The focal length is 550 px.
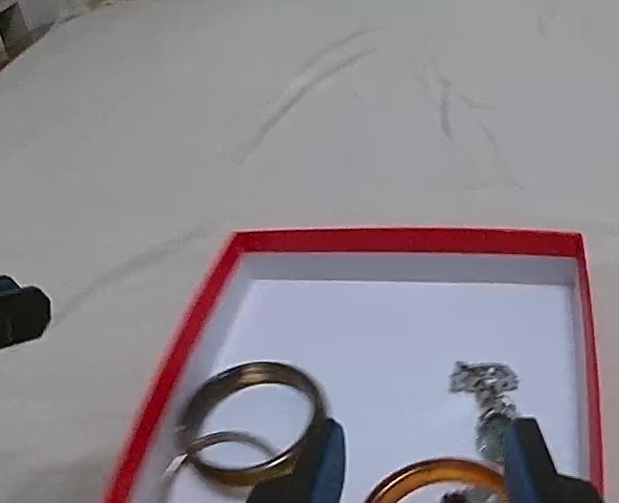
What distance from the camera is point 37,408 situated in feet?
1.05

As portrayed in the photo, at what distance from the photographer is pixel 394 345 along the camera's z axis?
0.29 m

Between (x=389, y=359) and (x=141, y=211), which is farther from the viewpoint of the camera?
(x=141, y=211)

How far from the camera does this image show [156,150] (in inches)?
21.45

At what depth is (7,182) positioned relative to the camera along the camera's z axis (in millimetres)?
604

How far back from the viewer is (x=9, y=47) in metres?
1.86

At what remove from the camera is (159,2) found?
120.2 cm

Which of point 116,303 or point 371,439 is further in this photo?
point 116,303

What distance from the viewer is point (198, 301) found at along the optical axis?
304mm

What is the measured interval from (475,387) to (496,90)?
0.34 meters

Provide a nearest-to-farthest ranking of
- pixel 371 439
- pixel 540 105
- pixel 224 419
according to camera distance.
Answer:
1. pixel 371 439
2. pixel 224 419
3. pixel 540 105

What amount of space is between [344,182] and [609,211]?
0.647ft

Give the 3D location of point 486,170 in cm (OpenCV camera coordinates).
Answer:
(13.1, -6.2, 39.7)

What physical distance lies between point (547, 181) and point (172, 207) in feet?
0.98

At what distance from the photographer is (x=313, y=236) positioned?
0.32 metres

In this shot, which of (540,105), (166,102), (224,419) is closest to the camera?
(224,419)

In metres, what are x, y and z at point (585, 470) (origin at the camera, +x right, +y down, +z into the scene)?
(0.114, 0.093, 0.200)

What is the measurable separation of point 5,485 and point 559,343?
331 millimetres

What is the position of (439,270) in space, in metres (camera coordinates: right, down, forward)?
(0.073, 0.011, 0.306)

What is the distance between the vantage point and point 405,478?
0.726 feet

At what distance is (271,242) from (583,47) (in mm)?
464

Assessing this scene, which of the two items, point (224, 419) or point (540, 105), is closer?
point (224, 419)

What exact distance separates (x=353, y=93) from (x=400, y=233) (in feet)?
0.94
